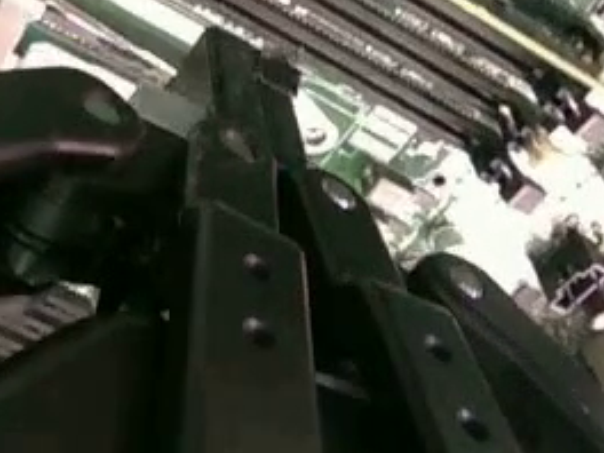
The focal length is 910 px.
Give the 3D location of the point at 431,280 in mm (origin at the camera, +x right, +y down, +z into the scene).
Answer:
(16, 7, 122)

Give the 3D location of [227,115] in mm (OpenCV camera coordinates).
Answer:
(-11, -16, 129)

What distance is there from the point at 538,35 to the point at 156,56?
78mm

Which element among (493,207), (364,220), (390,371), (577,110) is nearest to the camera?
(390,371)

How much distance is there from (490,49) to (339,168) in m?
0.044

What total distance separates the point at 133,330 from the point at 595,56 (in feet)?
0.421

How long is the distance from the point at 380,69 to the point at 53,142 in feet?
0.361

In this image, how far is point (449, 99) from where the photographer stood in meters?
0.203

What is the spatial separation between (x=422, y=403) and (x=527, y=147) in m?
0.117

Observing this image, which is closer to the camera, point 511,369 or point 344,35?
point 511,369

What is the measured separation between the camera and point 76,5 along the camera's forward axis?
0.181 meters

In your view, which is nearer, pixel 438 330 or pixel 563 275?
pixel 438 330

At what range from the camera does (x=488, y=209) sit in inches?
8.83

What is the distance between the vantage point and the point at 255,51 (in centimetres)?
15.2

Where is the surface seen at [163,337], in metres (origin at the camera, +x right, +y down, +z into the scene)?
(-0.013, 0.011, 0.087)

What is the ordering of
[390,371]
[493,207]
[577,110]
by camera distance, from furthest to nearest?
1. [493,207]
2. [577,110]
3. [390,371]

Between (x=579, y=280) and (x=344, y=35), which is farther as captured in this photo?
(x=579, y=280)

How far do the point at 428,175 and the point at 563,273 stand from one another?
42 millimetres

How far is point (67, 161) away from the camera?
99 mm

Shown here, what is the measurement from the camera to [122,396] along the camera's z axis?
0.079 meters

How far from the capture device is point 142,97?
12.9 cm

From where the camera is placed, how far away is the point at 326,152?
0.689 ft

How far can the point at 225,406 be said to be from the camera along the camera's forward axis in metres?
0.074
